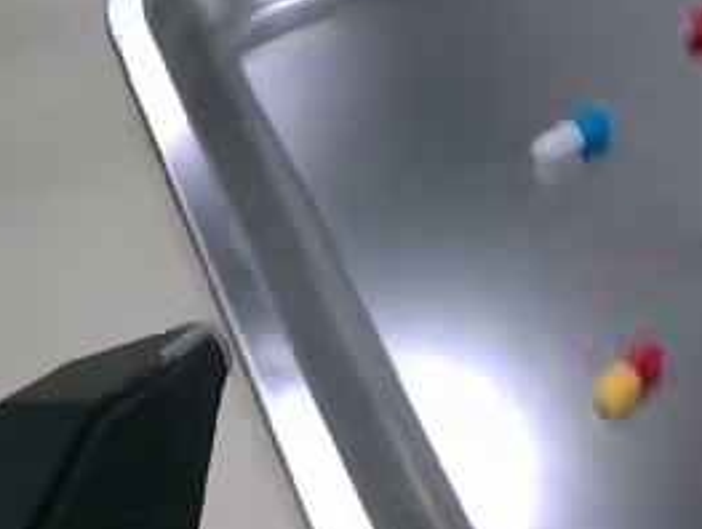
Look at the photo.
> Estimate the real-world distance between the spot at (270, 17) and the spot at (457, 415). Use cm. A rough figure will do.
Roughly 14 centimetres
> What distance separates the tray at (297, 452) from the camera? Use cm. A rough figure will do.
Roughly 20 centimetres
> What's the depth of the spot at (33, 343) in this frame? Use cm. A rough figure will do.
Roughly 26 centimetres
